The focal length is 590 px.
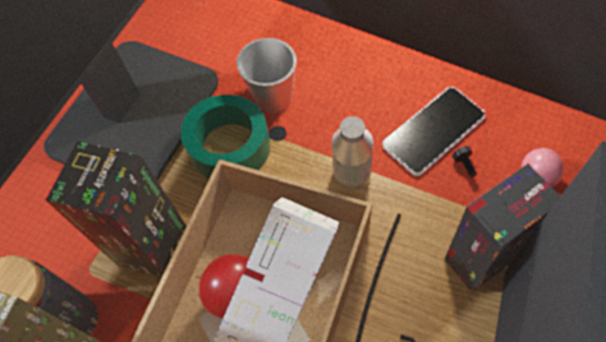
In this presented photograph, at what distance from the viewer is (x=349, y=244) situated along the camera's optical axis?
2.525 feet

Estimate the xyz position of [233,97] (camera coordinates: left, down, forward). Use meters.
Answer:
(0.093, -0.100, 0.837)

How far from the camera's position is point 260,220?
796 mm

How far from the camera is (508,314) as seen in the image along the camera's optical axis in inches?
25.65

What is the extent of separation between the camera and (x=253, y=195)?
2.669ft

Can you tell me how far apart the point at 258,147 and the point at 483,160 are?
1.036 feet

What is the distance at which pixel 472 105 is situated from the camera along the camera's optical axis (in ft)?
2.80

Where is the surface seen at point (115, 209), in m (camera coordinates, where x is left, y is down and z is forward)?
(0.179, 0.039, 0.600)

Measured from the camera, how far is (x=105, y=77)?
810mm

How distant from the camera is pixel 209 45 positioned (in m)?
0.94

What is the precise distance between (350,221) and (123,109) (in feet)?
1.18

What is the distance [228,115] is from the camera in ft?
2.80
